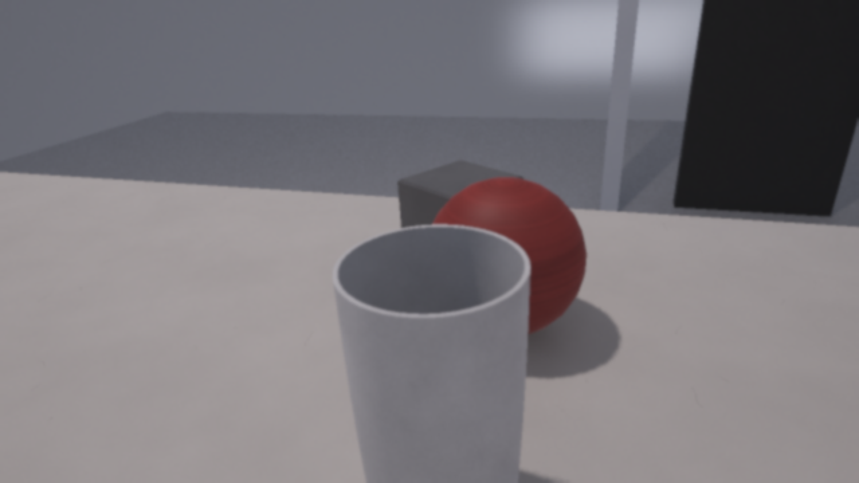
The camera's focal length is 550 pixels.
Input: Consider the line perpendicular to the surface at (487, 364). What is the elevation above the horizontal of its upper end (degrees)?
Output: 0
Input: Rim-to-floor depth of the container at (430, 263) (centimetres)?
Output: 8.1
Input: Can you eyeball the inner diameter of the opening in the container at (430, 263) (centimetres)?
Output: 4.7
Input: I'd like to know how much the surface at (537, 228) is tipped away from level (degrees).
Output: 49
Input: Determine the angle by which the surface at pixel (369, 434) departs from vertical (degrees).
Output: 2
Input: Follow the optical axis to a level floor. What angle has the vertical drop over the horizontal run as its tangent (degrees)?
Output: 25
